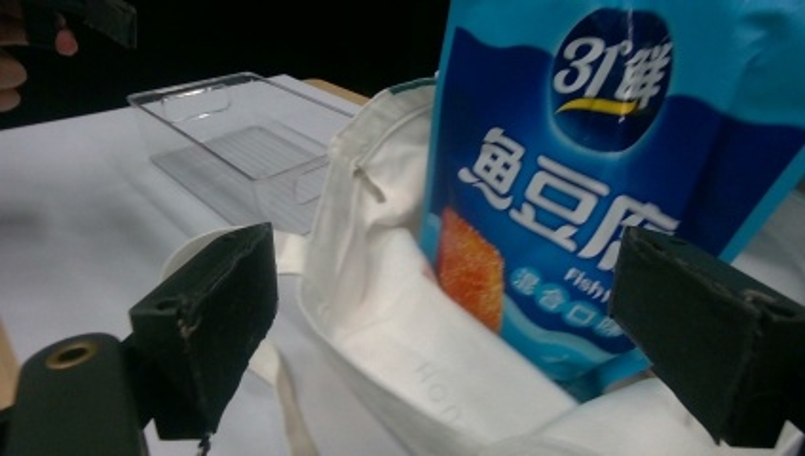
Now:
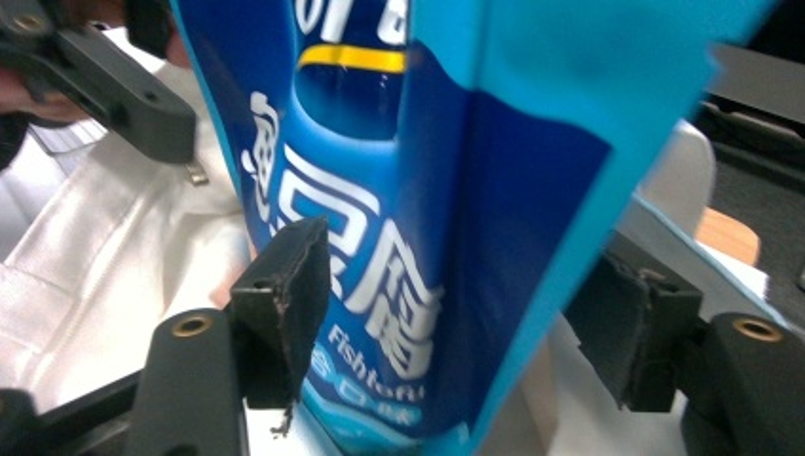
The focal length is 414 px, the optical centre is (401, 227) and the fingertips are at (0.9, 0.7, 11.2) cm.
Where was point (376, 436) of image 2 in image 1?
[580, 357]
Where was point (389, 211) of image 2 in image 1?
[623, 191]
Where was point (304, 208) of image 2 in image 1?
[551, 194]
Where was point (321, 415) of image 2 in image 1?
[530, 346]
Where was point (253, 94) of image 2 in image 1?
[492, 128]
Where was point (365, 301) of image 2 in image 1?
[598, 248]
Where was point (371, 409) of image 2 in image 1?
[591, 326]
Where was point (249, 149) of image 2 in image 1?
[469, 167]
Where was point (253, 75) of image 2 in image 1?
[493, 118]
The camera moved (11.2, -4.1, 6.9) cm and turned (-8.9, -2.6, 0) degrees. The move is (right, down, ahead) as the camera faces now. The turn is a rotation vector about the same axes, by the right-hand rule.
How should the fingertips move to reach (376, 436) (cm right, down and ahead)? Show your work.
In image 1: (580, 357)
Lens distortion: small
Corrected for the turn = (580, 357) rotated by (8.9, 2.6, 0) degrees = (596, 291)
Shift in x = 596 - 376 = 220 px
Pixels from centre = 596 - 401 = 195 px
Depth = (focal length × move right - pixels from centre × move ahead) / shift = (414 × 11.2 - 195 × 6.9) / 220 = (4636.8 - 1345.5) / 220 = 3291.3 / 220 = 15.0 cm
Right of the camera = (x - centre x) × depth / focal length = (376 - 401) × 15.0 / 414 = -0.9 cm
Down from the camera = (y - centre y) × depth / focal length = (436 - 227) × 15.0 / 414 = 7.6 cm
From the fingertips = (right, down, depth) - fingertips = (-0.9, 7.6, 15.0) - (0.9, 0.7, 11.2) = (-1.8, 6.9, 3.8) cm
Would the fingertips close on that exact spot? no
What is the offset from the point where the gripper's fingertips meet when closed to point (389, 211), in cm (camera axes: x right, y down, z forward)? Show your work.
In image 1: (623, 191)
Lens distortion: small
Corrected for the turn = (623, 191) rotated by (8.9, 2.6, 0) degrees = (654, 123)
Shift in x = 654 - 389 = 265 px
Pixels from centre = 654 - 401 = 253 px
Depth = (focal length × move right - pixels from centre × move ahead) / shift = (414 × 11.2 - 253 × 6.9) / 265 = (4636.8 - 1745.7) / 265 = 2891.1 / 265 = 10.9 cm
Right of the camera = (x - centre x) × depth / focal length = (389 - 401) × 10.9 / 414 = -0.3 cm
Down from the camera = (y - centre y) × depth / focal length = (211 - 227) × 10.9 / 414 = -0.4 cm
From the fingertips = (right, down, depth) - fingertips = (-0.3, -0.4, 10.9) - (0.9, 0.7, 11.2) = (-1.2, -1.1, -0.3) cm
Would the fingertips close on that exact spot? maybe
